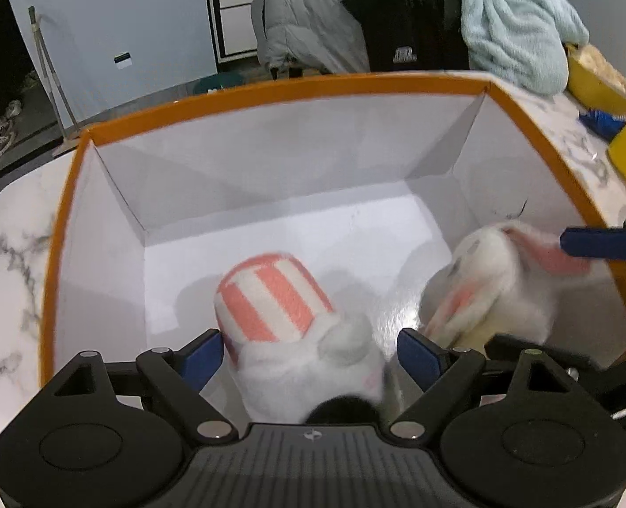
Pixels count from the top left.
Between the pink-striped hat @ x=277, y=308 and the orange-rimmed box @ x=268, y=87, what's the distance? I need it in cm. Answer in JSON.
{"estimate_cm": 13.6}

ok so the light blue towel @ x=515, y=26 and the orange-rimmed box @ x=268, y=87, which one is further away from the camera in this shot
Answer in JSON.
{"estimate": "light blue towel"}

Say the depth of the pink-striped hat @ x=277, y=308. I need it in cm. Answer in JSON.
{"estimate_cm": 13.2}

How far does the camera sit from the spot at x=260, y=139? I need it in cm. Answer in JSON.
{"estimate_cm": 21.6}

How far from the camera would you say the spot at x=197, y=108 is? I need it in cm. Answer in JSON.
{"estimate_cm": 18.1}

Need depth of the spot at x=573, y=118 from the camera. I need it in cm. Answer in JSON.
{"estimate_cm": 41.3}

What is the distance between the camera and the spot at x=147, y=169? I need it in cm. Answer in JSON.
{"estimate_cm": 20.4}

